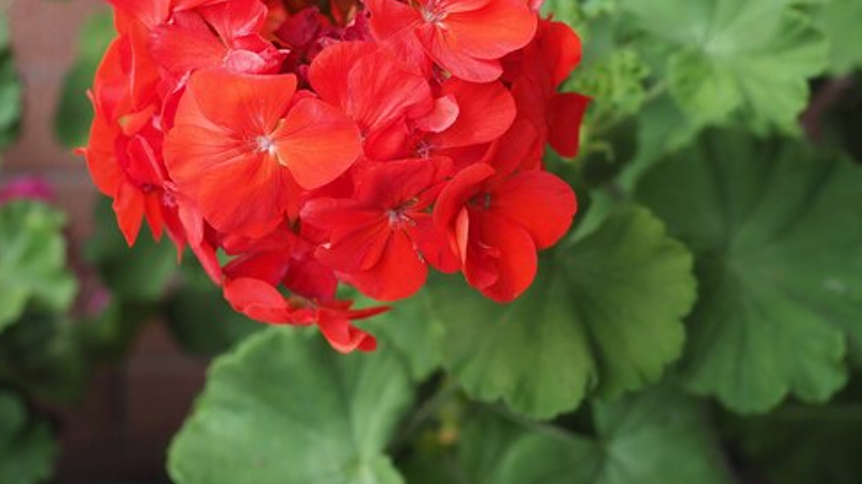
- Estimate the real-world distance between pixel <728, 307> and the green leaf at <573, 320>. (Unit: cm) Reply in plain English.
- Around 5.8 centimetres, point to point.
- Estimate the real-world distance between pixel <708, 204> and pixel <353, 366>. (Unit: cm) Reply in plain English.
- Around 11.0 centimetres, point to point.
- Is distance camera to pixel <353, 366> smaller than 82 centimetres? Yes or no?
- Yes.
